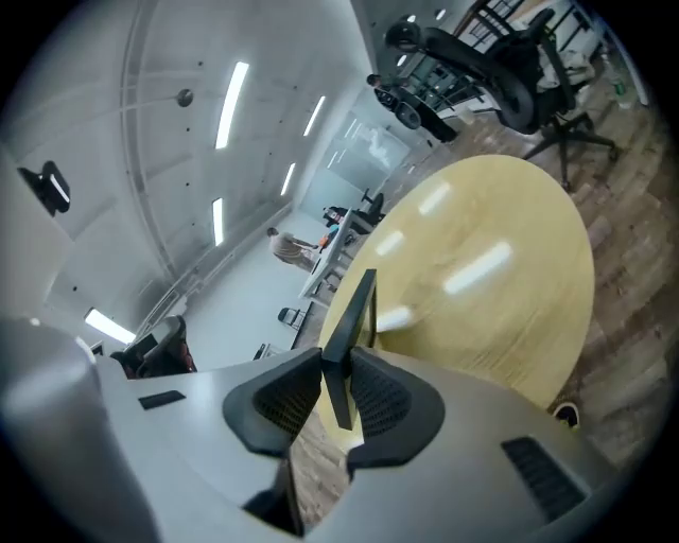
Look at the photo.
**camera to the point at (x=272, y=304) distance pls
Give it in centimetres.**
431.8 centimetres

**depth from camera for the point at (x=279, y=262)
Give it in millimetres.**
5144 millimetres

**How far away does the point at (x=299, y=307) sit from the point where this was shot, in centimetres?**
467.8 centimetres

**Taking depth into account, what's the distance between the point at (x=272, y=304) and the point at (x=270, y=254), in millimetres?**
1771 millimetres

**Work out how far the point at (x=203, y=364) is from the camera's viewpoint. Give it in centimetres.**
268.9 centimetres

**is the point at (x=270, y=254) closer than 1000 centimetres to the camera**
Yes

